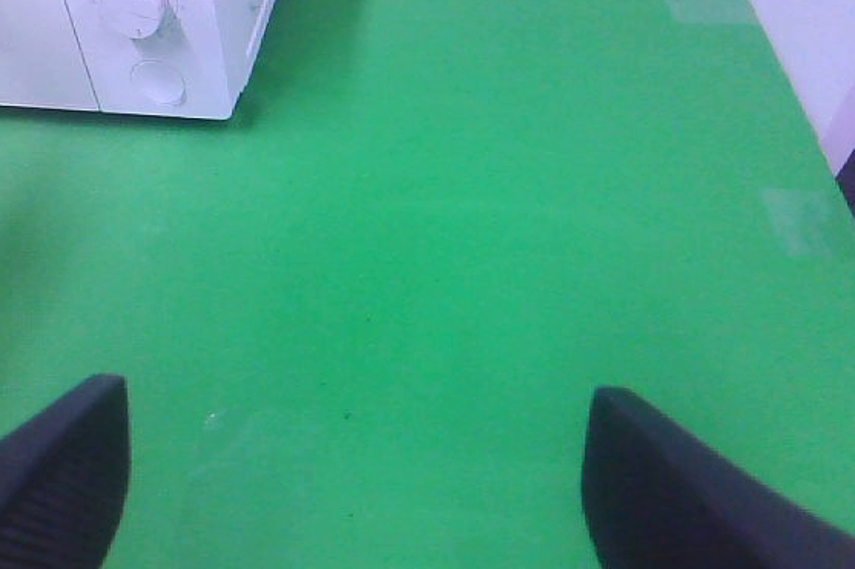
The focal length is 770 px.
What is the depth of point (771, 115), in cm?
55.2
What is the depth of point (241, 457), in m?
0.382
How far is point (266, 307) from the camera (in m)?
0.441
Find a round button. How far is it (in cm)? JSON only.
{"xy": [155, 78], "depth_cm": 50.0}
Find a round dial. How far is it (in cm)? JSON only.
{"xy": [135, 8], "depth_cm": 44.6}
